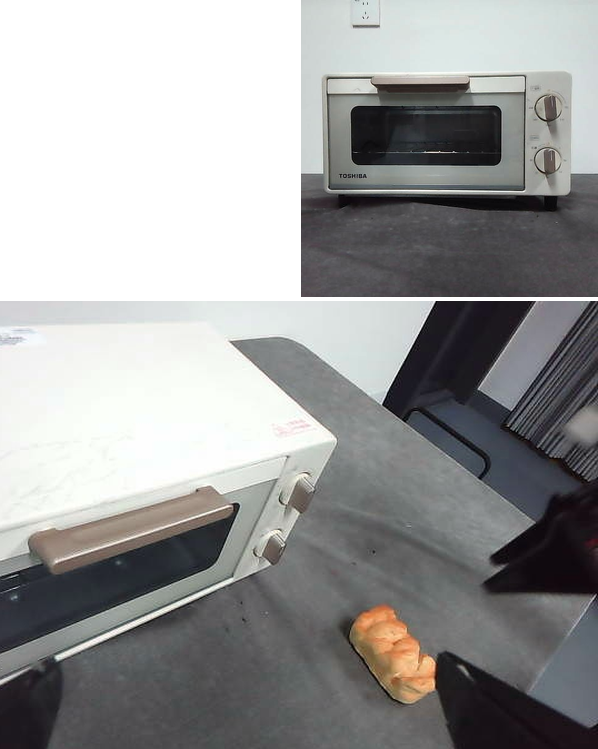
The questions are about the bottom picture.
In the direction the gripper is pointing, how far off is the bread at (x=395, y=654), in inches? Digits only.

13.3

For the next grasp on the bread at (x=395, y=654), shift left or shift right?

right

